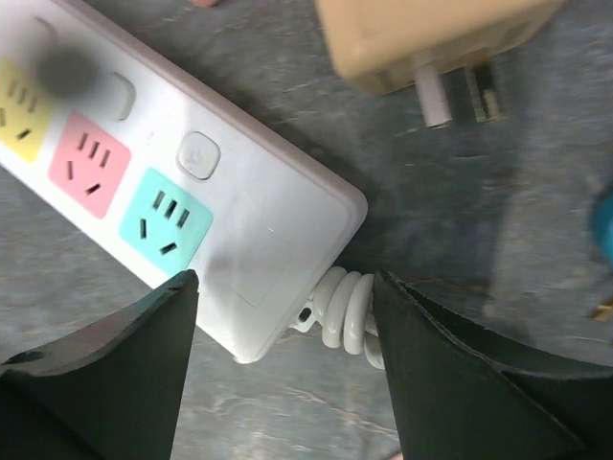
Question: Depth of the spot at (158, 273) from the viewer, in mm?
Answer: About 164mm

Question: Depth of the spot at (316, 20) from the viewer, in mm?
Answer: About 158mm

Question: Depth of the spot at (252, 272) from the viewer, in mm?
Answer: About 153mm

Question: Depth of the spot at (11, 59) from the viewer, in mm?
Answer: About 166mm

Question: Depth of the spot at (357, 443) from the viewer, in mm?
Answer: About 188mm

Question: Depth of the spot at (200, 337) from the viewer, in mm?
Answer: About 201mm

